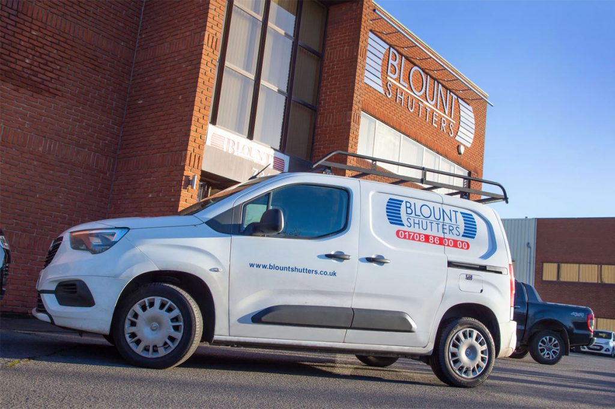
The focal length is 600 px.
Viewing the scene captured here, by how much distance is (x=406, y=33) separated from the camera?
53.3ft

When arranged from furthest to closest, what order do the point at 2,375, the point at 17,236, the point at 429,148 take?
1. the point at 429,148
2. the point at 17,236
3. the point at 2,375

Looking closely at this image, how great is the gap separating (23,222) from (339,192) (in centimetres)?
610

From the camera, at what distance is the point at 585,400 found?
20.4ft

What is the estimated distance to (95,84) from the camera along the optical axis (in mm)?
10734

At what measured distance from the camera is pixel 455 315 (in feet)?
20.4

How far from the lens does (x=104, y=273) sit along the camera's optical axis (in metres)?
5.09

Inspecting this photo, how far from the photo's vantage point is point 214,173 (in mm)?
10711

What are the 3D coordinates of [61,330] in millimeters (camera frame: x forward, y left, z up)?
(8031, 3274, -1671)

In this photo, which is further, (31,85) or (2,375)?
(31,85)

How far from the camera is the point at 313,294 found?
5.48 m

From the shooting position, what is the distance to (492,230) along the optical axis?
6.57 meters

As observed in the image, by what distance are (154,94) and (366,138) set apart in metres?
5.93

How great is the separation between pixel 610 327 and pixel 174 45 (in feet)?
116

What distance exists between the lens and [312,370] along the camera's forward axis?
20.6 feet

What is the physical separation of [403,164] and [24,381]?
4.10m

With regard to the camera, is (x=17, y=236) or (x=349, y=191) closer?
(x=349, y=191)

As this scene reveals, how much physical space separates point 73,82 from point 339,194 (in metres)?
6.54

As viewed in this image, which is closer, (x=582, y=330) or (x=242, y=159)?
(x=242, y=159)

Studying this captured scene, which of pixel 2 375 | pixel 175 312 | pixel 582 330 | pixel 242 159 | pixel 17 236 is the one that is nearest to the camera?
pixel 2 375

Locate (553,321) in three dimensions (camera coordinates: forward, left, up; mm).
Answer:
(13273, -5411, -2577)

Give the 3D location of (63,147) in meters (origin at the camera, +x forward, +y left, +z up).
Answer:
(10.14, 4.10, 0.96)

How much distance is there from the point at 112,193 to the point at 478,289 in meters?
7.08
